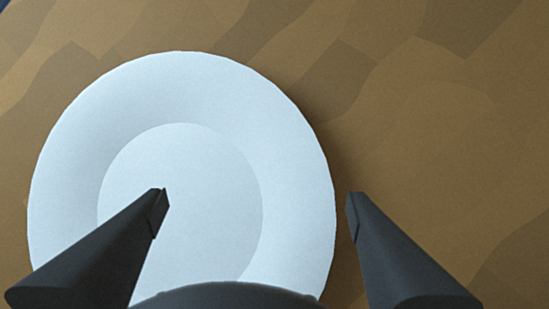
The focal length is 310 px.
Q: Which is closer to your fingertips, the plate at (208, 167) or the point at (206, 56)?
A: The plate
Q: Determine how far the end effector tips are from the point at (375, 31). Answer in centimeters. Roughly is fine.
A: 13 centimetres
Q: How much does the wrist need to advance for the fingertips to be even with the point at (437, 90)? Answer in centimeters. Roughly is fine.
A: 7 centimetres
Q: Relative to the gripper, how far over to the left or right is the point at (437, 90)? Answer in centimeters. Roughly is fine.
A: Right: 10 centimetres
